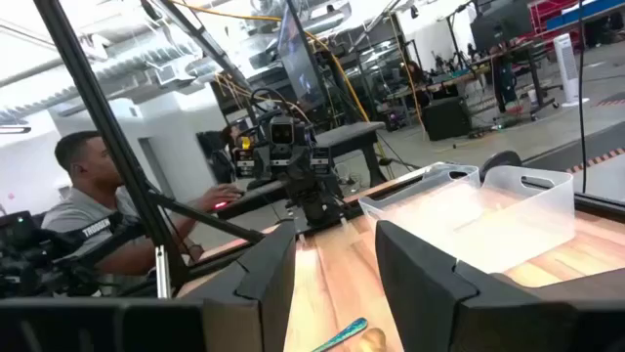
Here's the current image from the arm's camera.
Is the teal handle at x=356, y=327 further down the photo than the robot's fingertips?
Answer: Yes
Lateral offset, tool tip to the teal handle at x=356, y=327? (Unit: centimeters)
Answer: Right by 4.7 cm
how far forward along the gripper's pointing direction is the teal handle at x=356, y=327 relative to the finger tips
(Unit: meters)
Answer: 0.213 m
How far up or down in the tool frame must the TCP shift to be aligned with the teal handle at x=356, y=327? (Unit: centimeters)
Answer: Down by 26.2 cm
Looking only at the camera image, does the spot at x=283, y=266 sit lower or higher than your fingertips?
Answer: Lower
